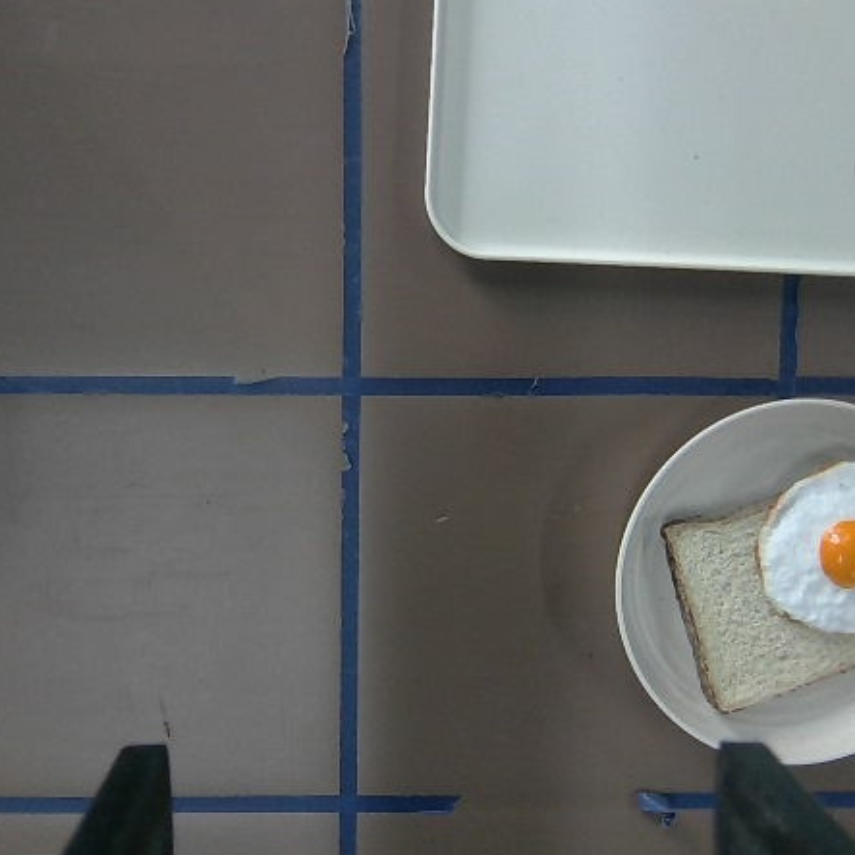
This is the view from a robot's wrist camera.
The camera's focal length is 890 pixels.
Does steering the gripper right carry it away from the plate near [749, 456]? Write 1 for yes and 0 for no.
0

Do the jaws appear to the left of the bread? Write 1 for yes and 0 for no.
1

Would moving the gripper ahead by 0.4m leave its fingertips short of the plate near [749, 456]? Write 1 for yes and 0 for no.
0

Looking from the plate near [749, 456] in the image, is the bread up or down?
down

